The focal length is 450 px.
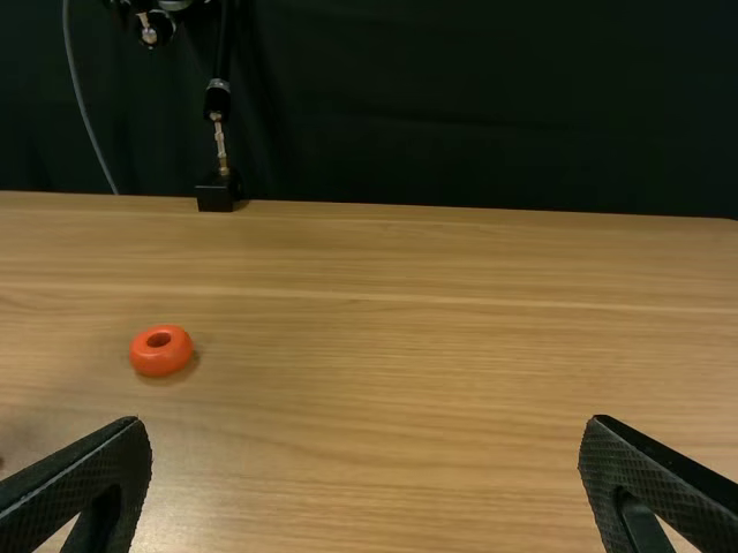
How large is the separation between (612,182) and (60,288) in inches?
28.49

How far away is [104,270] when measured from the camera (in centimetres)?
45.4

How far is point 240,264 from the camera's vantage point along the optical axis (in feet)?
1.533

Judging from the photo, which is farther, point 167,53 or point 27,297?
point 167,53

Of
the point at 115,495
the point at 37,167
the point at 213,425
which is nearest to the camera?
the point at 115,495

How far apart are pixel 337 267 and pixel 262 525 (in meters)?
0.272

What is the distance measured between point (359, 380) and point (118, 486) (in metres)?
0.247

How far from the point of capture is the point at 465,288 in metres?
0.433

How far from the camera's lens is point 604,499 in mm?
84

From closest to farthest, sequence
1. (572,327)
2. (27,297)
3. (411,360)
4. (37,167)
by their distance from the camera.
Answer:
(411,360), (572,327), (27,297), (37,167)

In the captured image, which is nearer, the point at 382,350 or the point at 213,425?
the point at 213,425

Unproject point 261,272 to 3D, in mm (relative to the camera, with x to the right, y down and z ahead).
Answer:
(-101, -6, 454)

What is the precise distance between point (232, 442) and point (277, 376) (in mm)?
63

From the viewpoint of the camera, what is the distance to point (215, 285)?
43.3 centimetres

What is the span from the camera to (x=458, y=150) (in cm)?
66.9

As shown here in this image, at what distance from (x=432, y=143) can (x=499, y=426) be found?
18.99 inches

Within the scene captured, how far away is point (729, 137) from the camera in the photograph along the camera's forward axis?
24.24 inches

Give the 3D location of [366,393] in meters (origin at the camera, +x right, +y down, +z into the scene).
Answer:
(0.003, 0.081, 0.314)

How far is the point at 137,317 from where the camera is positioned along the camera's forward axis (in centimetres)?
38.7

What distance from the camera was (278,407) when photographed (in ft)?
0.992

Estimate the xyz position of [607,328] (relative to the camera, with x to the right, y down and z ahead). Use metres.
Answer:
(0.211, 0.043, 0.382)

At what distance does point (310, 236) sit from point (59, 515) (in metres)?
0.463

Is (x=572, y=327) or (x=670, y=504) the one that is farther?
(x=572, y=327)
